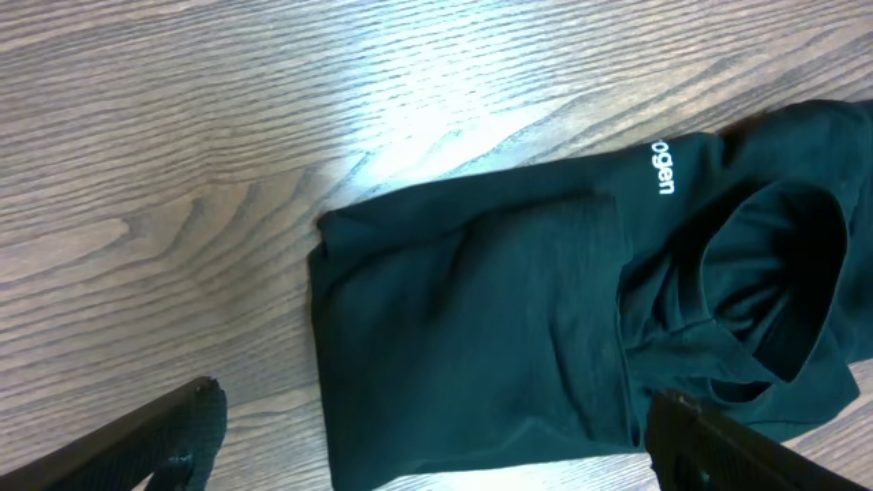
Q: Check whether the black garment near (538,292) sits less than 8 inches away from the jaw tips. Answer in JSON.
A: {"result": true}
